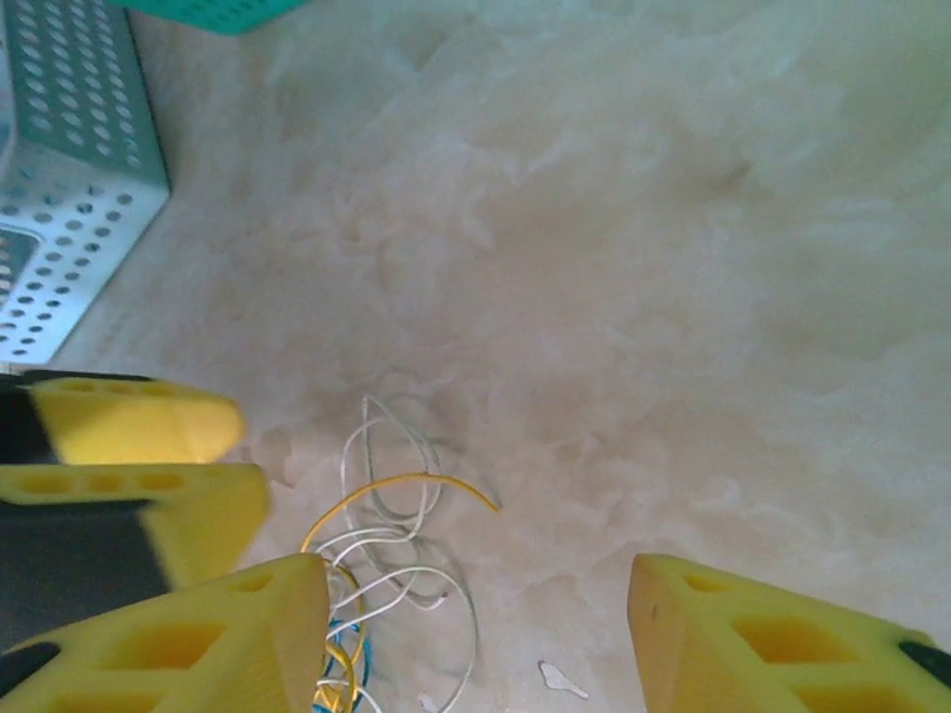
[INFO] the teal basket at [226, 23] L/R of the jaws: left
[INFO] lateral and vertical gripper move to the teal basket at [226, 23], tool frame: left: 13.2 centimetres / up: 10.1 centimetres
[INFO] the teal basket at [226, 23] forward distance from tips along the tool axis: 28.7 centimetres
